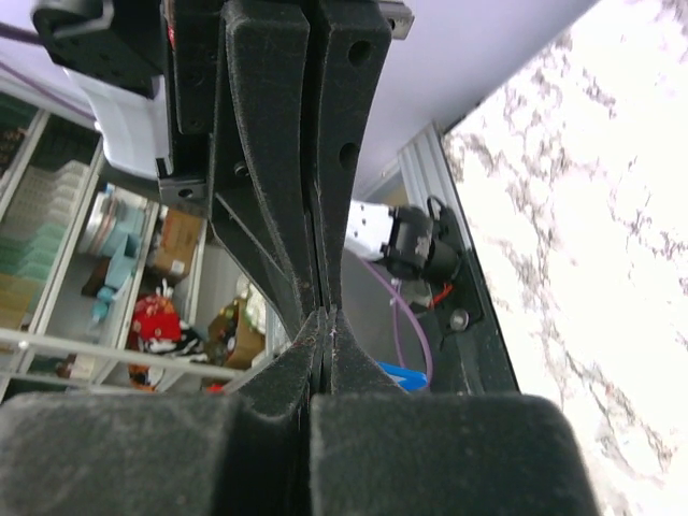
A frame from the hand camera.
Find the distance between pixel (654, 221) and the camera. I need it in mm.
Pixel (654, 221) sits about 429 mm away.

Which lies at the greater depth: pixel (326, 125) or pixel (190, 309)?
Pixel (190, 309) is the more distant one.

Camera-to-pixel (434, 118) range, in mm?
The depth is 764 mm.

When you look at this picture and think about how far things are from the camera, which would you say is nearer, pixel (347, 268) or pixel (519, 211)?
pixel (519, 211)

Based on this photo, what's the distance between pixel (592, 381) and pixel (190, 309), in mm?
The distance is about 2053 mm.

